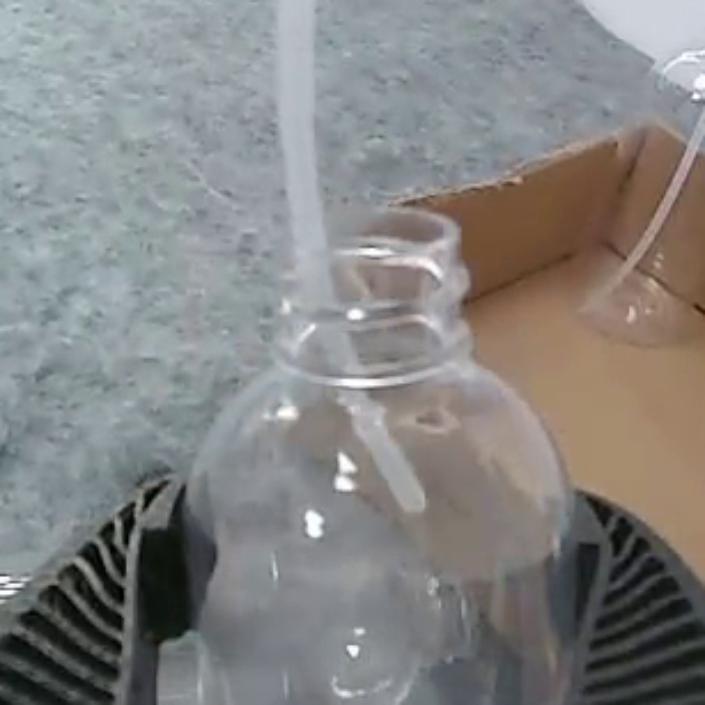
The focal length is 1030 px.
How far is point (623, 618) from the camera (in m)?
0.099
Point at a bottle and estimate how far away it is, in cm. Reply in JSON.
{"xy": [384, 628], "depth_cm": 10.8}
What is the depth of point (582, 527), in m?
0.112
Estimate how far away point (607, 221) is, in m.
0.369
